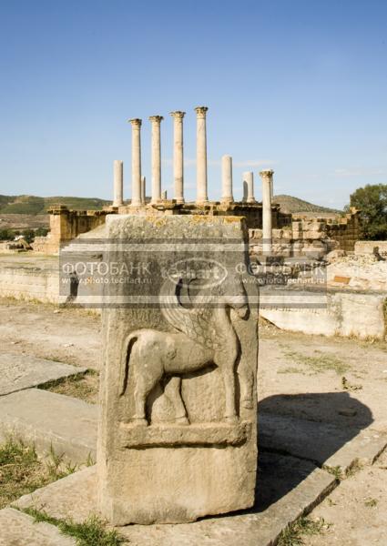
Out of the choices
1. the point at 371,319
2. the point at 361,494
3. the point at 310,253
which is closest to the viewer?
the point at 361,494

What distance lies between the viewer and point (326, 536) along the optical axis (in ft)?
8.75

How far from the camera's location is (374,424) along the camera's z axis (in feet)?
14.2

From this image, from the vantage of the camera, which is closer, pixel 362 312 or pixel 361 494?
pixel 361 494

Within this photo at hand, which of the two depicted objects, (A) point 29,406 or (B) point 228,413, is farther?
(A) point 29,406

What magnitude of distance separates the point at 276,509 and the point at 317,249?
19.2m

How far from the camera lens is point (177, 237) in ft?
8.45

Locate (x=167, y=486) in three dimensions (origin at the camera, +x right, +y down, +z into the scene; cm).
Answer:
(-13, 105, 260)

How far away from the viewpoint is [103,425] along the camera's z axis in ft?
8.45

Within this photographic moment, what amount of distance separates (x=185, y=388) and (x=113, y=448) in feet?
1.47

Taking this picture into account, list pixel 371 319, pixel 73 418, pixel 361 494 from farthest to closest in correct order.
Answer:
pixel 371 319, pixel 73 418, pixel 361 494

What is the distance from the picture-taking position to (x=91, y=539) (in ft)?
7.92

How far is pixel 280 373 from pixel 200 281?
3501 millimetres

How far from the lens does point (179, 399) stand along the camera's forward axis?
2.59 m

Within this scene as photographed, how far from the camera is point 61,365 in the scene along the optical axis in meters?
5.77

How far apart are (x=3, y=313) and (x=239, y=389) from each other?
26.2 feet

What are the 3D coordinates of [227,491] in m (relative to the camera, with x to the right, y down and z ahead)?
(0.17, 1.10, 2.64)

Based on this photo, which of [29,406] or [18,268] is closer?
[29,406]

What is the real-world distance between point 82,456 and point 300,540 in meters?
1.62

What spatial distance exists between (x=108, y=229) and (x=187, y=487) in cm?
133

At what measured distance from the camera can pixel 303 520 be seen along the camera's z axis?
108 inches

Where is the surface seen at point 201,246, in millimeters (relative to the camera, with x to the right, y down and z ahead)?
(40, -132, 2594)

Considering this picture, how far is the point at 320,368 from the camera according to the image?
19.8 feet
